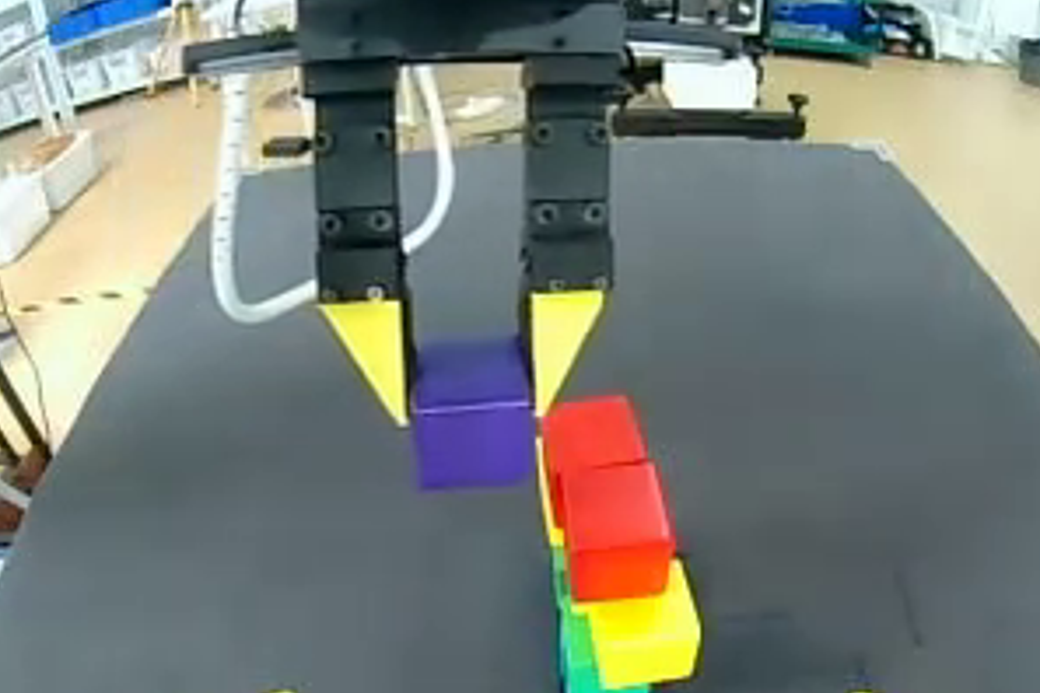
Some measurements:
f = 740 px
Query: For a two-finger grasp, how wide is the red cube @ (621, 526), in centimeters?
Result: About 3.0 cm.
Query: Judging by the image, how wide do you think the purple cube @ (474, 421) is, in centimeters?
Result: About 3.0 cm.
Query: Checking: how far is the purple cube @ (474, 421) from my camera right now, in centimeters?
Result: About 18.7 cm.
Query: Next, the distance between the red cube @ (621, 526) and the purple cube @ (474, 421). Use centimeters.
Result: About 5.5 cm.
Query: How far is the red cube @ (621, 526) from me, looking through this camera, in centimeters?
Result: About 21.4 cm.
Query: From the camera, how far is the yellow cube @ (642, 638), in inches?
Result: About 8.7 in.
